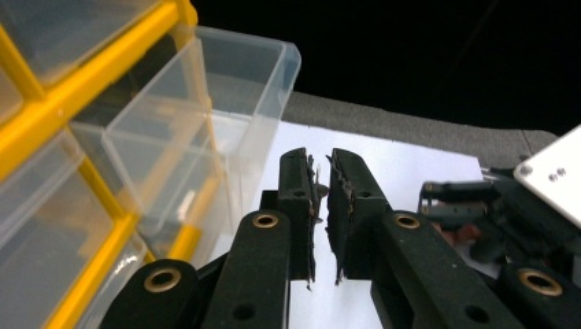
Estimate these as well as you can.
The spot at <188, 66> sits 216 mm from the camera.
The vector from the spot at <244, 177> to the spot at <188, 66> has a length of 112 mm.
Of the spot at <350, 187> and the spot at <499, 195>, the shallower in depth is the spot at <350, 187>.
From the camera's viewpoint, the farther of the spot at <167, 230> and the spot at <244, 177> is the spot at <167, 230>.
